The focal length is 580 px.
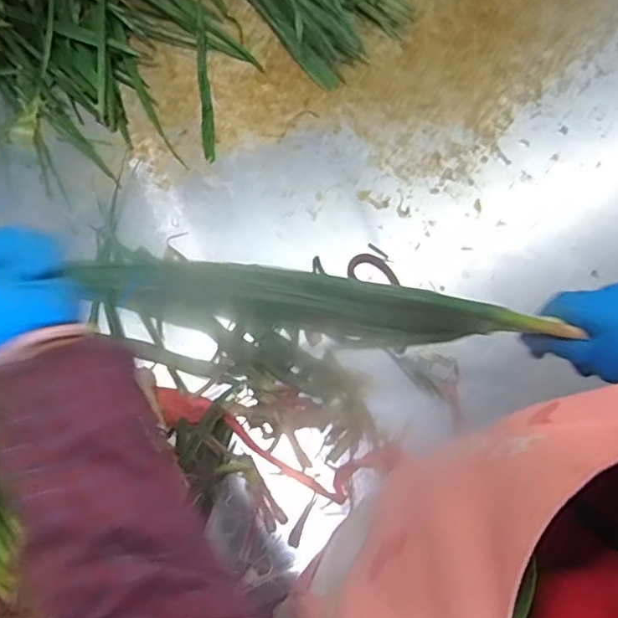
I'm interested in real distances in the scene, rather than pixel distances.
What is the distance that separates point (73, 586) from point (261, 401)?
0.335 m

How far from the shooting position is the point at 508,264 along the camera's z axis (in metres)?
0.675

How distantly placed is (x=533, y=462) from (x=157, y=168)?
615 mm

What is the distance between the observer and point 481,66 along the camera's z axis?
75.9cm

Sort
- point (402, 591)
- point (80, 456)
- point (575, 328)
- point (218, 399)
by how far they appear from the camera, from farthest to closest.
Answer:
point (218, 399) → point (575, 328) → point (80, 456) → point (402, 591)

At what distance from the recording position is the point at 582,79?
0.747 meters

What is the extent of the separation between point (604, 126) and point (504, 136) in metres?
0.125

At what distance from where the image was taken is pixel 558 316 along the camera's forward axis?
450 mm

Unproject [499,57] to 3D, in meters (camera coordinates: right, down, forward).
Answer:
(0.250, -0.330, 0.761)

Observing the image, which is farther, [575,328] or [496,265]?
[496,265]

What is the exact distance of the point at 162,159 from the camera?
73.3cm

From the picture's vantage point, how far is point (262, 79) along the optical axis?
766mm

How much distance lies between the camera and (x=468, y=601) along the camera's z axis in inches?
8.30

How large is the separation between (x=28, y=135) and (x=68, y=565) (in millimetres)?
615

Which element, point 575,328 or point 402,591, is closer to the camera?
point 402,591

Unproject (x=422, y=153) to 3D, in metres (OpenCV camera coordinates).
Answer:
(0.142, -0.194, 0.722)

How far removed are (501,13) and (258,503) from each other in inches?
27.76

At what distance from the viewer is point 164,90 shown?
2.503 ft

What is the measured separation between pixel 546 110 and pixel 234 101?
0.400 meters

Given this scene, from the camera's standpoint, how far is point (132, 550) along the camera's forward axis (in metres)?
0.304

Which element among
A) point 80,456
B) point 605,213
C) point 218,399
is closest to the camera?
point 80,456

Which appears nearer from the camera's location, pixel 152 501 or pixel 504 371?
pixel 152 501

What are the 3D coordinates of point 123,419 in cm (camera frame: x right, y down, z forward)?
(-10.8, 6.5, 33.6)
